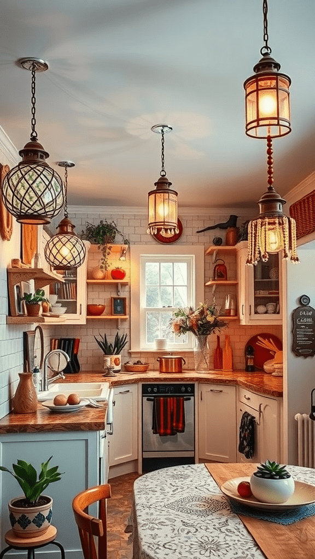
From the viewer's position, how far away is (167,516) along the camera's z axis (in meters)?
2.12

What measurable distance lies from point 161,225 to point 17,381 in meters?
1.55

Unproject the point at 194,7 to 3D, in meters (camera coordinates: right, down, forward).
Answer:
(0.16, -1.15, 2.39)

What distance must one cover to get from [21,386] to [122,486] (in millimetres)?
2044

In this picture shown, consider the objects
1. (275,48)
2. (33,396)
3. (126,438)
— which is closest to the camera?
(275,48)

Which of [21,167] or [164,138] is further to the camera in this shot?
[164,138]

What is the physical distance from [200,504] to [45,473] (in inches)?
43.5

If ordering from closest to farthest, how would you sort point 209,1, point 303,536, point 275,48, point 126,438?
point 303,536
point 209,1
point 275,48
point 126,438

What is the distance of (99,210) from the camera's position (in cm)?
639

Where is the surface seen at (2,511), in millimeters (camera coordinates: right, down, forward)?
(-915, 1370, 3352)

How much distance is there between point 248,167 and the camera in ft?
15.7

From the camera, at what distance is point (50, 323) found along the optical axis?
443 centimetres

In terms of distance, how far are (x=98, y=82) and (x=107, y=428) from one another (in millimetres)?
2820

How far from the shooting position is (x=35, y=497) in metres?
2.98

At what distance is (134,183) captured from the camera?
17.5ft

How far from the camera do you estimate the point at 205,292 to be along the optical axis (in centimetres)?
650

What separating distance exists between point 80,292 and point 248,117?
14.6 feet

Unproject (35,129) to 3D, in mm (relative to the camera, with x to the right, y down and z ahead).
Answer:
(-830, -1024, 3877)

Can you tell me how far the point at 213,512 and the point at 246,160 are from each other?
3099 millimetres

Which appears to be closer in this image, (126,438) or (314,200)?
(314,200)

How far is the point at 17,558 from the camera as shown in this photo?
3367 mm

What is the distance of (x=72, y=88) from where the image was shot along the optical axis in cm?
320

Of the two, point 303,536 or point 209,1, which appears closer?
point 303,536
